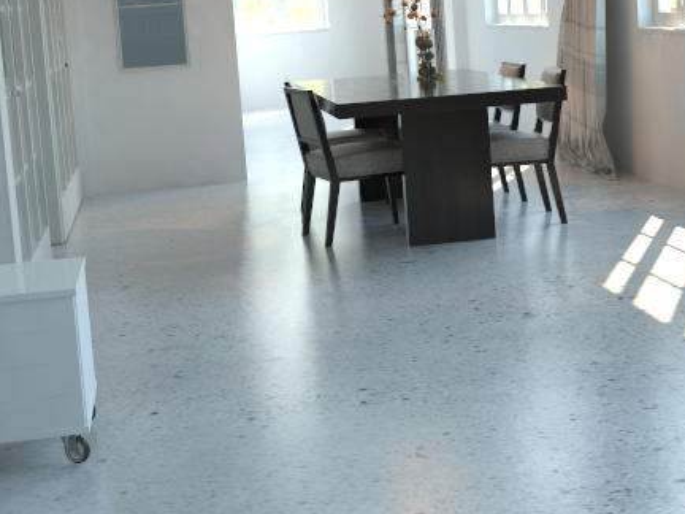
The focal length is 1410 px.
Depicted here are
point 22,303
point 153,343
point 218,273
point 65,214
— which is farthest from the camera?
point 65,214

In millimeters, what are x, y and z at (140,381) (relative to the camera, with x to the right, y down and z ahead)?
(-664, 406, 4709)

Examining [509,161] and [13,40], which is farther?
[509,161]

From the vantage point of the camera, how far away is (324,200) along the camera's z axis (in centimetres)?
860

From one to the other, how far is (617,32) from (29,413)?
581 centimetres

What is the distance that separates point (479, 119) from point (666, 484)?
11.7 feet

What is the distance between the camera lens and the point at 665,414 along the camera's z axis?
3.89 m

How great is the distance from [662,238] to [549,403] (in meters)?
2.62

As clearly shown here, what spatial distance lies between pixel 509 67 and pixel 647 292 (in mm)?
2868

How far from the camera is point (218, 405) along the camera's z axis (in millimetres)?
4352

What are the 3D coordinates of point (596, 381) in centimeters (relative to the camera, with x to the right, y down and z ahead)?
(77, 38, 427)

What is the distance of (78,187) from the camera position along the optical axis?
362 inches

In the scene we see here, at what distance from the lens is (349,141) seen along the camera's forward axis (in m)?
7.75

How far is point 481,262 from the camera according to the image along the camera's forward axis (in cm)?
627

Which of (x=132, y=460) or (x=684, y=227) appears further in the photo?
(x=684, y=227)

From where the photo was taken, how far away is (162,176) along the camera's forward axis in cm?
984

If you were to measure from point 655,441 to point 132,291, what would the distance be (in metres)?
3.11

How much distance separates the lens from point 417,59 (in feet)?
25.7

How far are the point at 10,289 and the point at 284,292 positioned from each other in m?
2.23

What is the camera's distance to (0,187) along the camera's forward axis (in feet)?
17.1

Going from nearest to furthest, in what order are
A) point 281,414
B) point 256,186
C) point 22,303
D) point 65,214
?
point 22,303, point 281,414, point 65,214, point 256,186

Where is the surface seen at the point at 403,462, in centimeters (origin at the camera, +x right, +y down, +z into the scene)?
(16, 53, 368)

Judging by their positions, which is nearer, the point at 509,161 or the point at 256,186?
the point at 509,161
